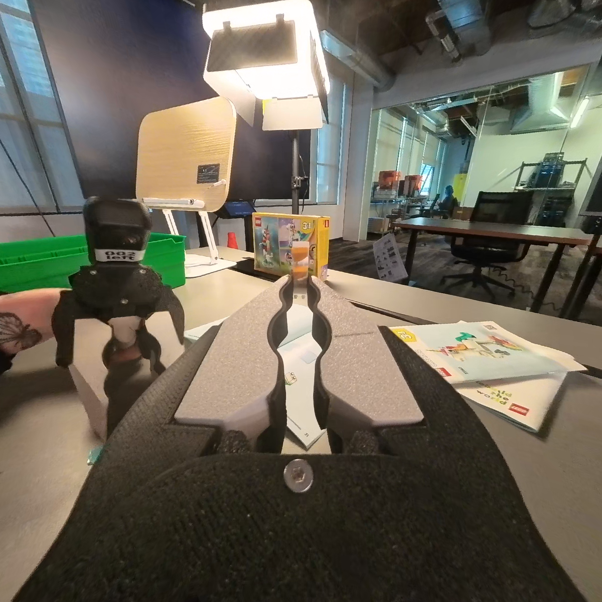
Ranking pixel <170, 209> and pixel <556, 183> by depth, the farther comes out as pixel <556, 183>.
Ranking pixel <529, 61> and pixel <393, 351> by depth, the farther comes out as pixel <529, 61>.
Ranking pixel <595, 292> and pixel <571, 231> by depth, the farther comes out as pixel <595, 292>.
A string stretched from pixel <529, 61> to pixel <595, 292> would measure 3.1 m.
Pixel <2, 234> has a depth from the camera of 2.0 m.
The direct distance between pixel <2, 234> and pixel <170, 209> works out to 2.5 m.
